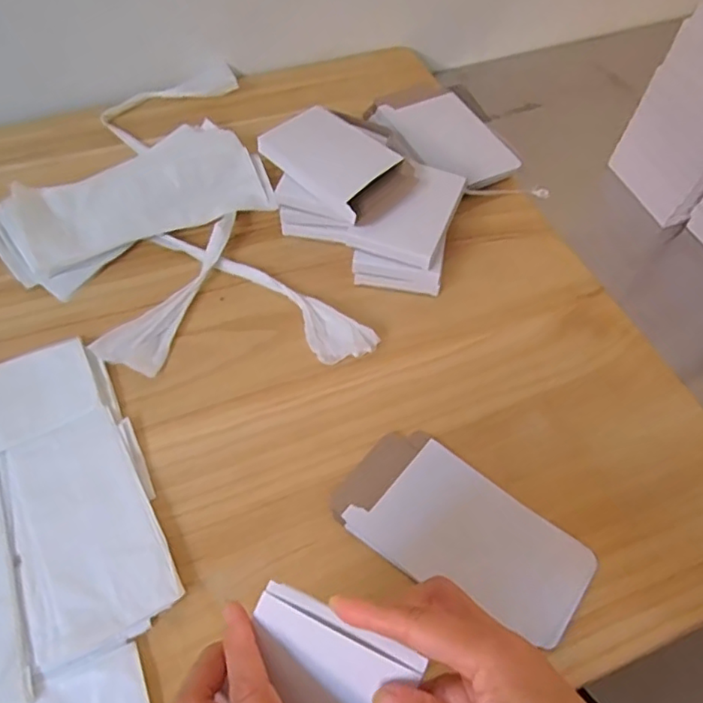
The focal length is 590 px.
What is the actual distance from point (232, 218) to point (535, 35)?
0.626 metres

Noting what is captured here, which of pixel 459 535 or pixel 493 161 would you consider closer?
pixel 459 535

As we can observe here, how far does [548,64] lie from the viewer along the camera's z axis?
0.901 m

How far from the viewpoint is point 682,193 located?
27.46 inches

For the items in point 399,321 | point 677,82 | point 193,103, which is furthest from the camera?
point 193,103

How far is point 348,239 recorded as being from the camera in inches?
22.62

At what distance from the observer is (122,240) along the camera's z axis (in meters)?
0.611

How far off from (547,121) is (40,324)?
0.742 metres

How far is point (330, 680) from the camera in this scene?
277mm

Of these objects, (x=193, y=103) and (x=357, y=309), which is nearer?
(x=357, y=309)

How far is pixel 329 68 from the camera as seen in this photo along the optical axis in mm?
821

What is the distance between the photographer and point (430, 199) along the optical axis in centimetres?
59.2

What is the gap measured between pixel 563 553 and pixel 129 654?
32.5 cm

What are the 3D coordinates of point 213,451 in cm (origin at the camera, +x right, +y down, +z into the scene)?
(-11.7, 8.5, 49.7)

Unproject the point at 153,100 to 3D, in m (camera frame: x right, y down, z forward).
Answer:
(-0.256, -0.326, 0.762)

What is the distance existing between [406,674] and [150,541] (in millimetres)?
243

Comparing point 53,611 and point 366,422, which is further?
point 366,422

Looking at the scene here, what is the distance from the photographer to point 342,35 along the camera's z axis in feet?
3.232

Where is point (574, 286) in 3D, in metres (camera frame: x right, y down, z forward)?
(0.231, -0.067, 0.610)

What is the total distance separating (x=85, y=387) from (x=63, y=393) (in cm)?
1.9

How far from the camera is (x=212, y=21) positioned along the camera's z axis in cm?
96.4

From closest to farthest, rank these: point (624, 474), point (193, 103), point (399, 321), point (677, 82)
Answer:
point (624, 474) < point (399, 321) < point (677, 82) < point (193, 103)

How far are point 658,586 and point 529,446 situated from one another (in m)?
0.139
